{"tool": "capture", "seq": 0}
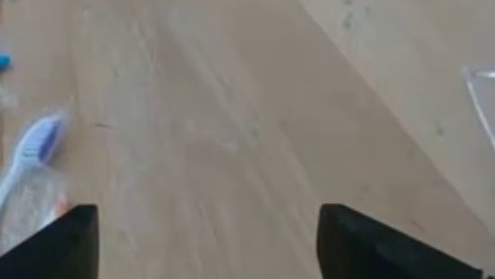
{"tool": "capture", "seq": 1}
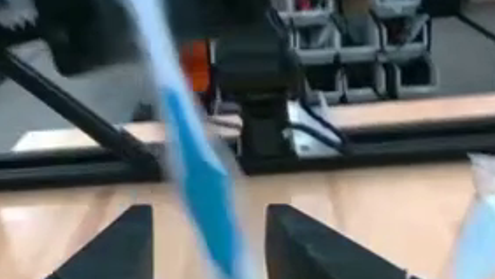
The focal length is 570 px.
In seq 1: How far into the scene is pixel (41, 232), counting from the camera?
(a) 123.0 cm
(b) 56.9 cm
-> b
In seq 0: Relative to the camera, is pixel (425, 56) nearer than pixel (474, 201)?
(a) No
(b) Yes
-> a
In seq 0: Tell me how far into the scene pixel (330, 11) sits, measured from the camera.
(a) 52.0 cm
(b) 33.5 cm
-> b
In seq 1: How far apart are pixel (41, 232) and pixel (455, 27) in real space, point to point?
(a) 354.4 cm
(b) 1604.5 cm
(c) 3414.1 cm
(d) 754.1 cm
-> a
